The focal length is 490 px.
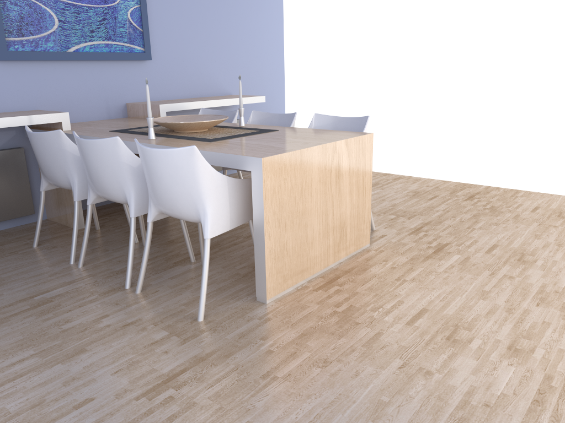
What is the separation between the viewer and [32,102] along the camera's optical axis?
3620 millimetres

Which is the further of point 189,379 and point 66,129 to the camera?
point 66,129

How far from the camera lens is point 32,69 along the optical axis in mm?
3584

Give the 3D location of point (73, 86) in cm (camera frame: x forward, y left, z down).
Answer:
(384, 164, -98)

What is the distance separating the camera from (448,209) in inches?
152

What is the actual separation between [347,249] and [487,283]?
2.57 ft

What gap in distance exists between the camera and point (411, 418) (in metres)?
1.58

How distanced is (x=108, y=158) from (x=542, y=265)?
2437 mm

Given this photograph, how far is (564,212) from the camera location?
372 centimetres

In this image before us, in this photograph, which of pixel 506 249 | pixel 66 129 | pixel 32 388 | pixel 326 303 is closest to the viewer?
pixel 32 388

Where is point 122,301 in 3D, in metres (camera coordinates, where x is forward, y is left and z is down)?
(2.44, 0.80, 0.45)

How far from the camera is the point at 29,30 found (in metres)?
3.46

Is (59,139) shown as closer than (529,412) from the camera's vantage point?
No

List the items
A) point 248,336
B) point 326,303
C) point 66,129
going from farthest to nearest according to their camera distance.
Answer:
point 66,129 → point 326,303 → point 248,336

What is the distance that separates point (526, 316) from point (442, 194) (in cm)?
221

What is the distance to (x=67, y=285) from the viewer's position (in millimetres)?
2634

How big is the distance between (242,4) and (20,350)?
415 cm

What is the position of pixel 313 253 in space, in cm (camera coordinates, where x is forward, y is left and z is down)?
(262, -17, 23)

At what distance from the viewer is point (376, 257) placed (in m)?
2.93

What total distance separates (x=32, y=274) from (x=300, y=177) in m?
1.65

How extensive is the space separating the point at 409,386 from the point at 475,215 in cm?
228

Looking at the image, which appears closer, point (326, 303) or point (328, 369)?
point (328, 369)

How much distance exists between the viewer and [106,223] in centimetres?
369
